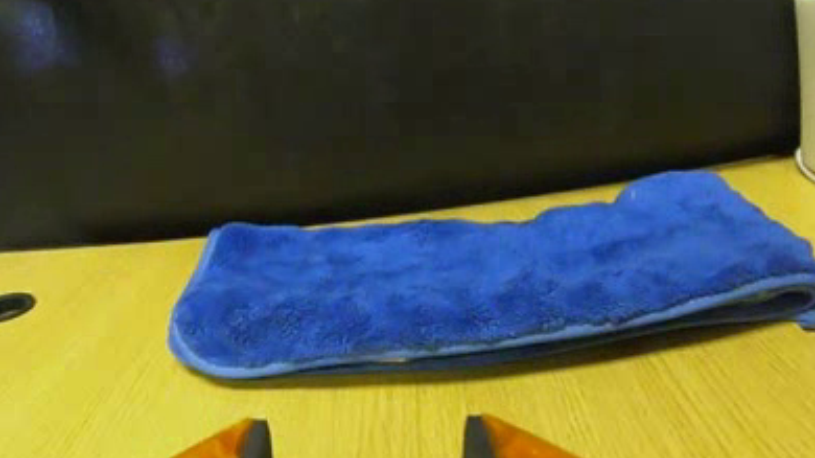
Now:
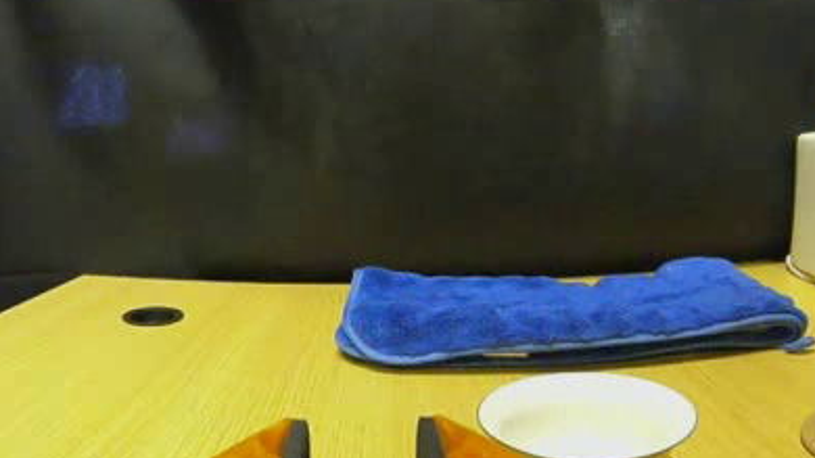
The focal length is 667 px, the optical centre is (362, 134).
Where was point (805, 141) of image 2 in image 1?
[806, 1]
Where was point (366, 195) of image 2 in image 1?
[237, 127]
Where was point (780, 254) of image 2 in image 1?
[787, 147]
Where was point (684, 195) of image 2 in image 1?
[653, 79]
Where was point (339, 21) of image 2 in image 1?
out of view
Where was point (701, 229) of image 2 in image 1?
[679, 124]
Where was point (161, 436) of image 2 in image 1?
out of view
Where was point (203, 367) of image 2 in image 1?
[16, 385]
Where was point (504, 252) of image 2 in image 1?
[424, 178]
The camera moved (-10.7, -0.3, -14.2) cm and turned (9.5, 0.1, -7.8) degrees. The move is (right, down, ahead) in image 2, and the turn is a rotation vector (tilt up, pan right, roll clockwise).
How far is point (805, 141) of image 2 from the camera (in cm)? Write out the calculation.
Same point in image 1: (806, 1)
Lens distortion: too large to triangulate
Depth ≈ 58.3 cm
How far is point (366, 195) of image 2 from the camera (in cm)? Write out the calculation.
Same point in image 1: (237, 127)
Lens distortion: too large to triangulate
Depth ≈ 64.9 cm
